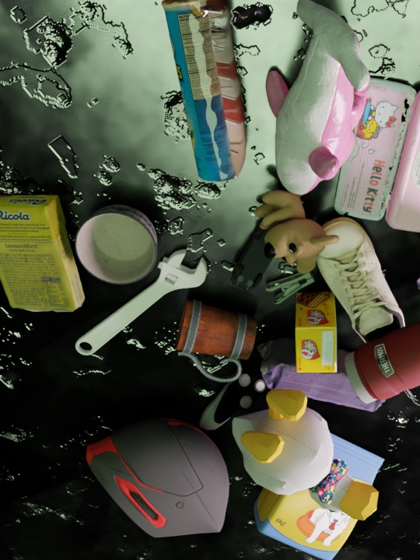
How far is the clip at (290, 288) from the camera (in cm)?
109.2
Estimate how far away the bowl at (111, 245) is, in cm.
103.1
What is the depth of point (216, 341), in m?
1.066
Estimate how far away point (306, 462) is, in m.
1.060
